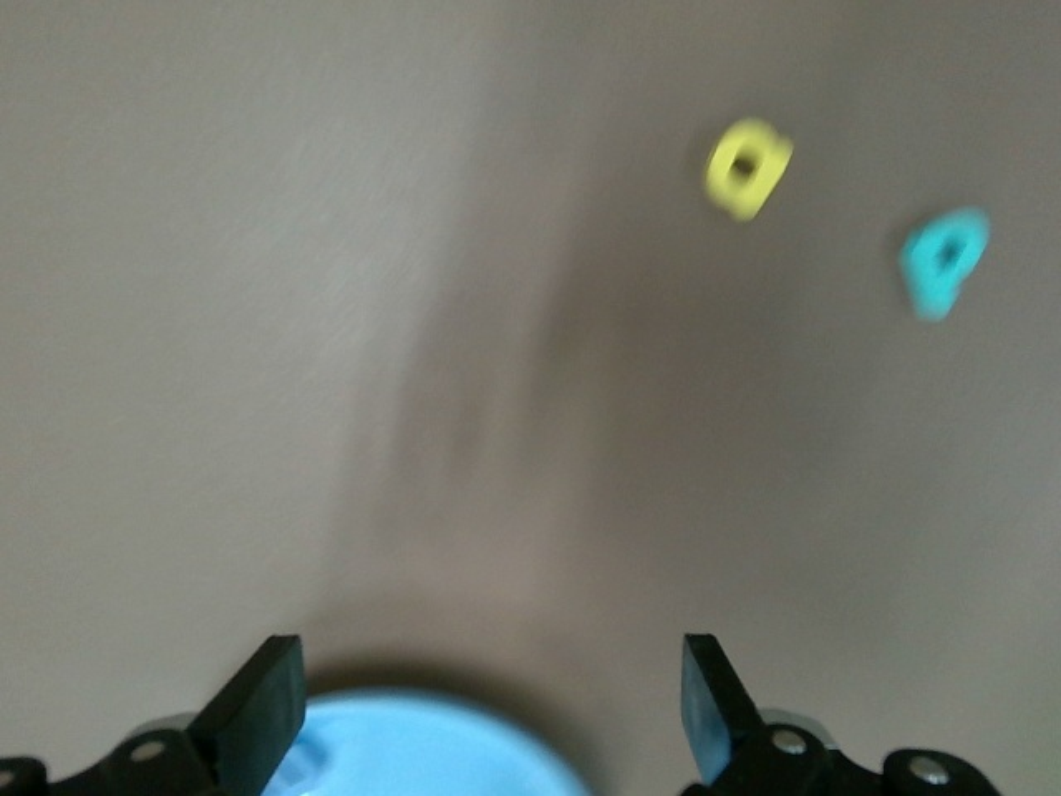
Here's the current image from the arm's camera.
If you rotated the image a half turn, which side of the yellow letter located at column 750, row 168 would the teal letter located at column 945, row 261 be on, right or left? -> Left
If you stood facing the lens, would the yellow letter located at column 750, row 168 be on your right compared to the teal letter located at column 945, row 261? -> Yes
